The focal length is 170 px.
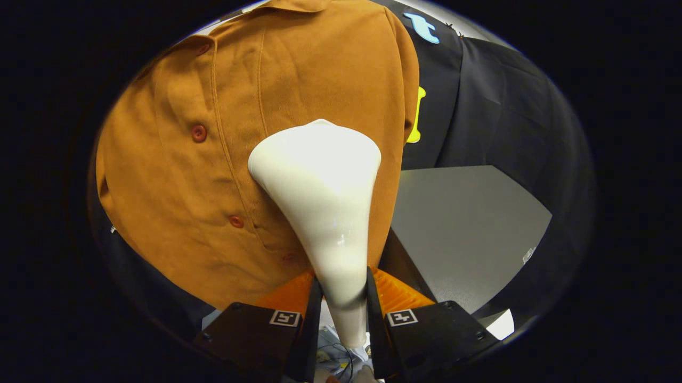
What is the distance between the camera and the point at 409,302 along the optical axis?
3.06 inches

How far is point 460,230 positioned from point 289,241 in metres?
0.236

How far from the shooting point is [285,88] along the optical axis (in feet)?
0.312

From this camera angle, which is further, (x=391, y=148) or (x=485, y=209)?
(x=485, y=209)

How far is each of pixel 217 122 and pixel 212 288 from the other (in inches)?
10.09

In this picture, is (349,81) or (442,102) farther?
(442,102)

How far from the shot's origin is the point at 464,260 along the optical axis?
16.7 centimetres

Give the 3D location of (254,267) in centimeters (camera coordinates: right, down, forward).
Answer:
(-10.8, 9.4, 17.4)

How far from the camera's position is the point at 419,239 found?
20.0cm

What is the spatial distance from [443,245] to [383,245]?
0.080 metres

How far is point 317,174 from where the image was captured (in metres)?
0.106

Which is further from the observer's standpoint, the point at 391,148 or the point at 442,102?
the point at 442,102

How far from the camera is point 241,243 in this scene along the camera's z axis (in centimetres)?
15.5

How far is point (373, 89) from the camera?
0.114 metres

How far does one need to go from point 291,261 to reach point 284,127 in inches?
6.25

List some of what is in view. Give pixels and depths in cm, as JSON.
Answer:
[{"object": "orange-brown button-up shirt", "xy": [212, 160], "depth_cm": 10.3}, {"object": "white garment steamer", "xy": [319, 181], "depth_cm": 10.6}]

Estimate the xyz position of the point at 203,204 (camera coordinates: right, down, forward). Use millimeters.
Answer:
(-127, 5, 119)

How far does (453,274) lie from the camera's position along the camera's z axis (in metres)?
0.151
